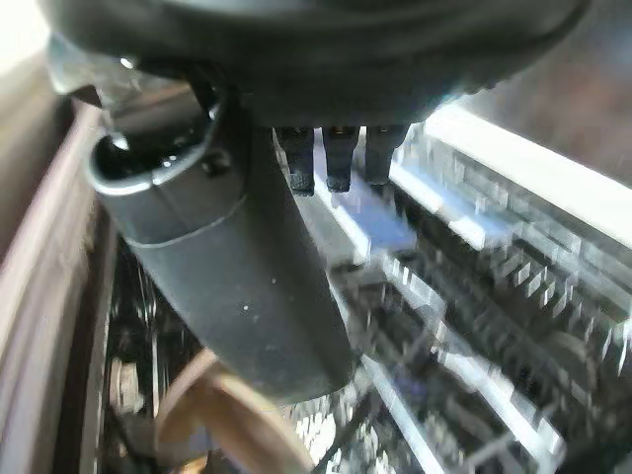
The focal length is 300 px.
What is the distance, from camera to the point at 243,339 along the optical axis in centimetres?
8.4

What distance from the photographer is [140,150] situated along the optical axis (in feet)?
0.180

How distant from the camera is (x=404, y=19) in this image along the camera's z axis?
0.141 ft

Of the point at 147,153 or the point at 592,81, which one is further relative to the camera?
the point at 592,81

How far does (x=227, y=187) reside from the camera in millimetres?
53

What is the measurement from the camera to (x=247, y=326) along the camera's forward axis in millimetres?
80

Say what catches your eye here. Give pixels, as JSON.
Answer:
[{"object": "plate", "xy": [231, 425]}]

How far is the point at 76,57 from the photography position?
48 mm

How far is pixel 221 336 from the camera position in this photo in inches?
3.26

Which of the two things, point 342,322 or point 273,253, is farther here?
point 342,322

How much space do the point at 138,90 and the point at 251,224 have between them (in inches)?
1.17

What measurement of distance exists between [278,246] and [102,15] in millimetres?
48

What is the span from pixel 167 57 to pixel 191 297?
0.049 m

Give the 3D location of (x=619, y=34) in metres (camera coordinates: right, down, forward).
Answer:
(0.192, -0.135, 0.183)

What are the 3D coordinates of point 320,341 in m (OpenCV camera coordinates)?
(0.001, 0.030, 0.095)

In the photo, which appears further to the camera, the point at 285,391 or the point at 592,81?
the point at 592,81

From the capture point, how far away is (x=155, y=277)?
0.237 feet

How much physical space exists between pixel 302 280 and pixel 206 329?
0.096 feet
